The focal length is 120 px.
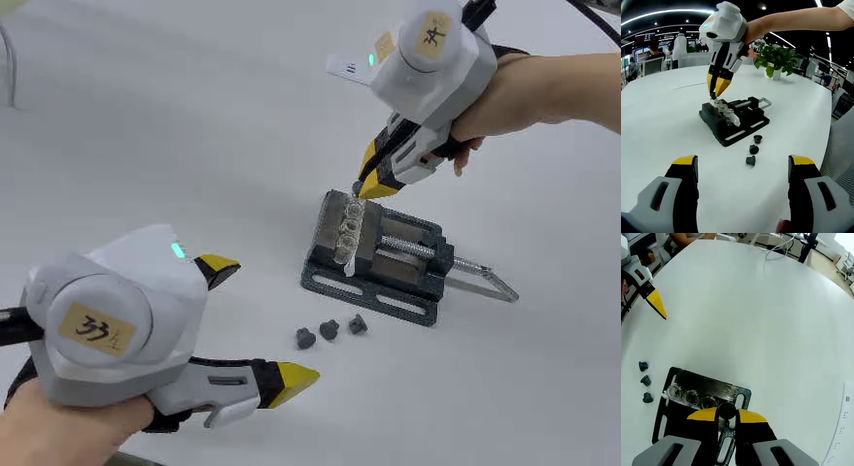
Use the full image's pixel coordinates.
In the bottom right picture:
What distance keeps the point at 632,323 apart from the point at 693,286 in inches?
6.54

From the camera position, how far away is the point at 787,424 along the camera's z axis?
0.580ft

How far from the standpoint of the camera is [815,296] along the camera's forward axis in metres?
0.30

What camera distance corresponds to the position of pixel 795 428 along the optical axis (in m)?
0.17

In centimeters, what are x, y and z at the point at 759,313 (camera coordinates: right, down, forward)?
(4.6, -7.3, 24.3)

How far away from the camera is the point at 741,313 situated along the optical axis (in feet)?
0.78

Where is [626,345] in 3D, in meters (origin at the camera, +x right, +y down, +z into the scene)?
(-0.231, -0.007, 0.181)

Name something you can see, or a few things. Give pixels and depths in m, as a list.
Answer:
- grey rubber stopper (726, 412): 0.107 m

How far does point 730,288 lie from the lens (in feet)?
0.85

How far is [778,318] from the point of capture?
24.6cm

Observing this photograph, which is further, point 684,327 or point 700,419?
point 684,327

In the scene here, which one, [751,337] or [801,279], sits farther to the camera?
[801,279]

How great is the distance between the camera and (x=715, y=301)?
0.788 ft

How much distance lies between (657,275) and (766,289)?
0.31 m

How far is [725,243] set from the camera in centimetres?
35.7

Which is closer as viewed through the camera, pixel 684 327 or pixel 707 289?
pixel 684 327

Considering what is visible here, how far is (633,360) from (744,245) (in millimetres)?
529

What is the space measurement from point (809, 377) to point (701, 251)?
1.565 ft
